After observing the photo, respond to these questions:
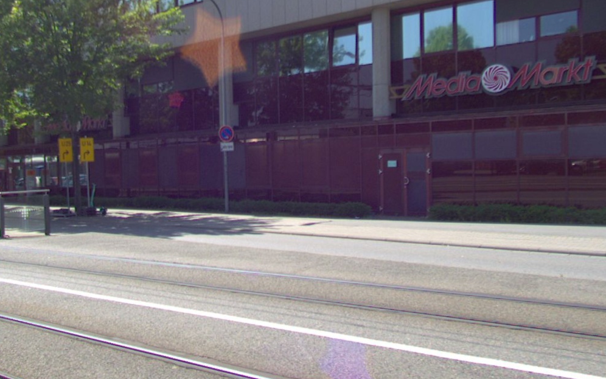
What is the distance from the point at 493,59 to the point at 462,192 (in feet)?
15.5

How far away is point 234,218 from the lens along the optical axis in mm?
21623

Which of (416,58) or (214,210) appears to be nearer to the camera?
(416,58)

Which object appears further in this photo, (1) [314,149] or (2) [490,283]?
(1) [314,149]

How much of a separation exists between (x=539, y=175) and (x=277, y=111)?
11.0 m

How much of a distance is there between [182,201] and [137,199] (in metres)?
2.69

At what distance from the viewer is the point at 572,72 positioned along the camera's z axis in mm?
19408

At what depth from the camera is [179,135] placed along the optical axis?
2934 cm

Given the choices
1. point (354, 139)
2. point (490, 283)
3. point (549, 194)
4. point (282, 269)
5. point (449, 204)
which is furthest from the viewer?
point (354, 139)

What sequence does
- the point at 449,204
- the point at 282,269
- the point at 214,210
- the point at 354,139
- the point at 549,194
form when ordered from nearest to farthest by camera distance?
the point at 282,269
the point at 549,194
the point at 449,204
the point at 354,139
the point at 214,210

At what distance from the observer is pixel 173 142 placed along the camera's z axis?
26194 mm

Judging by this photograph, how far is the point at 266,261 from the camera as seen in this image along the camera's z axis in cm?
886

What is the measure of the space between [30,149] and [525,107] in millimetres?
24784

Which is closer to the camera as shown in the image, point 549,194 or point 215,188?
point 549,194

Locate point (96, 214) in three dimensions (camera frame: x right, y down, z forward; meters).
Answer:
(-7.99, 0.95, 22.69)

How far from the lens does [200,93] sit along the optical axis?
2840 centimetres

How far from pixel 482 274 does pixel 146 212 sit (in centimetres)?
1967

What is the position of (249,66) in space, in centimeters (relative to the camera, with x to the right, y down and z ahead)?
(-242, -531, 2678)

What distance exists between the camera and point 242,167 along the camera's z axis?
79.6ft

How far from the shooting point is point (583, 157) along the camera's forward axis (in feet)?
59.6

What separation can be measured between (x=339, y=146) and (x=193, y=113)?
950 centimetres

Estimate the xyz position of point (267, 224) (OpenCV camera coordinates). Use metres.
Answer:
(-1.10, 1.01, 18.37)

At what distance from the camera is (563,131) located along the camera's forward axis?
18.3 metres
